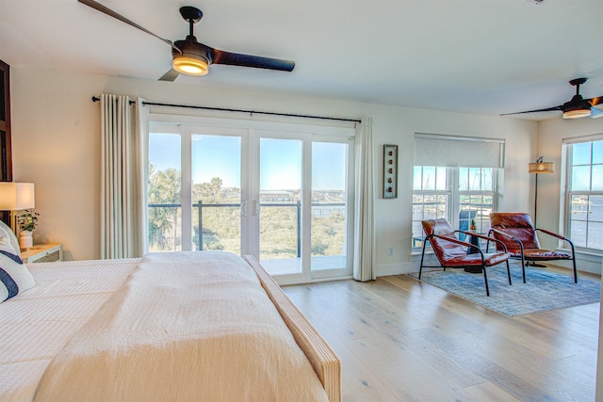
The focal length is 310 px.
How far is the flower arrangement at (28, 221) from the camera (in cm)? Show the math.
Edges: (17, 220), (38, 220)
Actual size: about 20.4 cm
Apparent size = 38 - 17 = 21 px
Distance from the camera = focal length * actual size / apparent size = 310 * 20.4 / 21 = 301.1 cm
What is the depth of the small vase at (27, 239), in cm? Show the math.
Edges: (26, 230), (26, 250)
Actual size: about 18.1 cm
Apparent size = 250 - 230 = 20 px
Distance from the camera = focal length * actual size / apparent size = 310 * 18.1 / 20 = 280.6 cm
